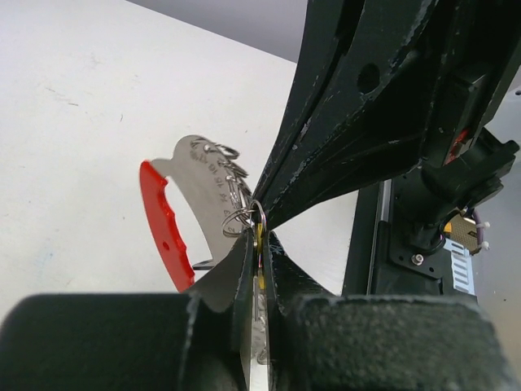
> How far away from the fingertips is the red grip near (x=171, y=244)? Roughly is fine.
0.06 metres
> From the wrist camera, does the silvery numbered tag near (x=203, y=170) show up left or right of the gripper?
Left
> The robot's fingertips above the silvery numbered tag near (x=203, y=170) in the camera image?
No
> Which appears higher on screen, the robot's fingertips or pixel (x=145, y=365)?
The robot's fingertips
